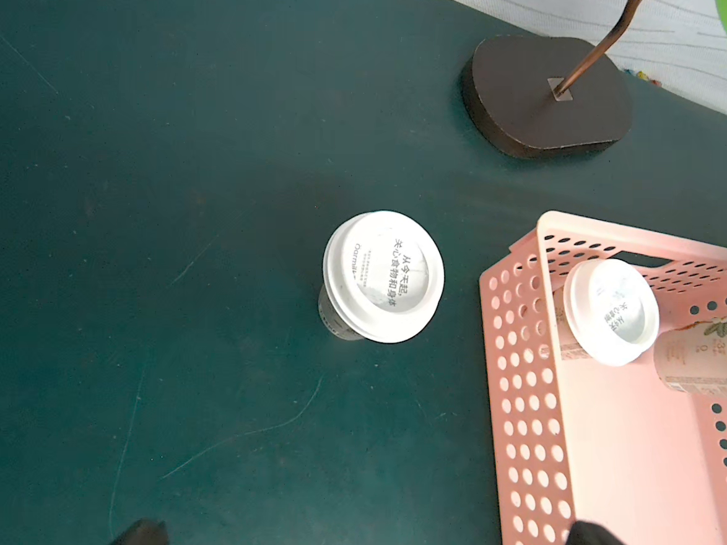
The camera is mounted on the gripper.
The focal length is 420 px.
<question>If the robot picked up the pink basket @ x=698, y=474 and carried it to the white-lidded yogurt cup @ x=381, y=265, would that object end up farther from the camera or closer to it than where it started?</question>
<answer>Closer</answer>
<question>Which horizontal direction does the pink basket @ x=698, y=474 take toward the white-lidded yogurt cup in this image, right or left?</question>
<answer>Left</answer>
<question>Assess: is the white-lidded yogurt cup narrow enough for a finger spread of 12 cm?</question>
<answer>Yes</answer>
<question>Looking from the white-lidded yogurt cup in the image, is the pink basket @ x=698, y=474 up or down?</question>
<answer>Down</answer>
